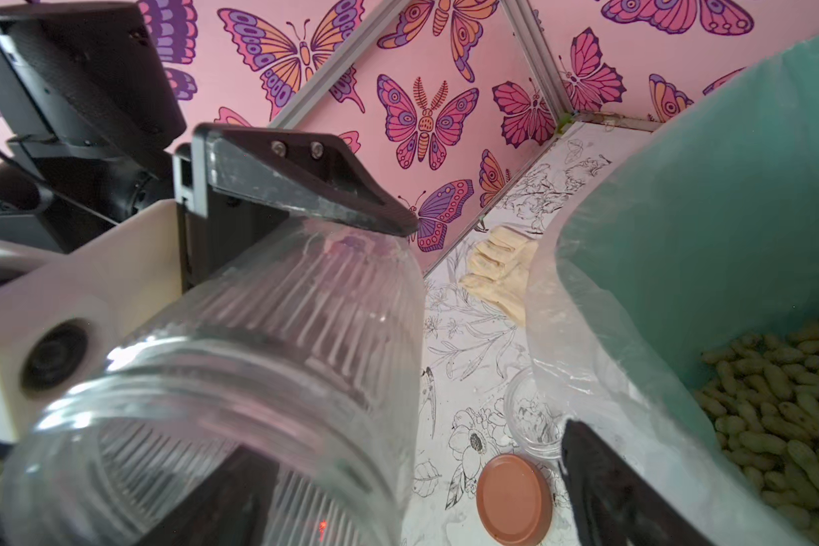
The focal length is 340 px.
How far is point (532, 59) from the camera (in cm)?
68.7
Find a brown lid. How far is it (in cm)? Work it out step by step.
Location: (514, 504)
Endpoints: (477, 506), (550, 498)
Size in the image = √((550 - 477)² + (506 - 498)²) = 73 px
True size ≈ 8.3 cm
Depth = focal length × true size / size in the image = 340 × 8.3 / 73 = 38.7 cm
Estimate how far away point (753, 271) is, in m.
0.27
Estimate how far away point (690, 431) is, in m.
0.13
